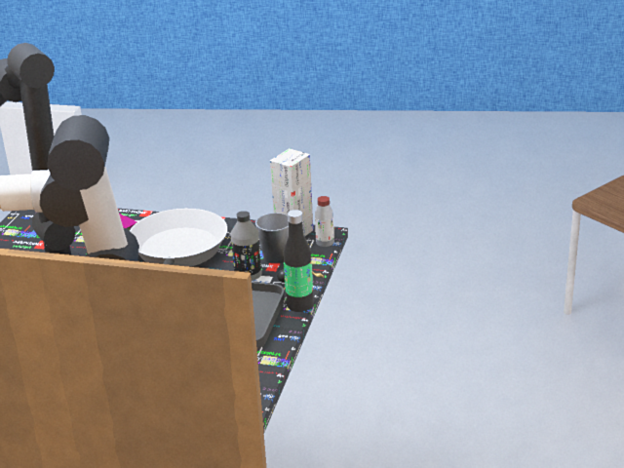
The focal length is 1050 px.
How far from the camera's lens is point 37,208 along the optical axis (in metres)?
2.048

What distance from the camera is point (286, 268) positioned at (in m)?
2.268

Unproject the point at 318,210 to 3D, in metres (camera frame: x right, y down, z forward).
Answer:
(0.015, -0.057, 2.510)

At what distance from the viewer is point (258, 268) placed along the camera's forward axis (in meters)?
2.426

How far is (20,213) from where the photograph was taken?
276.3 cm

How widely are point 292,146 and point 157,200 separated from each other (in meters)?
0.797

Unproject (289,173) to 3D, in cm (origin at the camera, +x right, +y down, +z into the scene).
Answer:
(-5.4, -14.3, 247.6)

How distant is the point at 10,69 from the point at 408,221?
2510 mm

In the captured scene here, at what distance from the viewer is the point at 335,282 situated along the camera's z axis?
4.121 metres

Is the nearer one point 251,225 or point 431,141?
point 251,225

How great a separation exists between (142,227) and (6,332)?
2.237 ft

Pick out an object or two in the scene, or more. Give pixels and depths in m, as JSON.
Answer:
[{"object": "box", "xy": [292, 185], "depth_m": 2.491}]

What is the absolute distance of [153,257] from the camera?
2459 millimetres

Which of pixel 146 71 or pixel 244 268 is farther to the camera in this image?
pixel 146 71

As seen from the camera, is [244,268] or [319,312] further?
[319,312]

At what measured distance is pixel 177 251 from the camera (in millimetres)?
2551

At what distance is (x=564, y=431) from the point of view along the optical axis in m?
3.312

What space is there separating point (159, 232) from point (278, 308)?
1.585ft
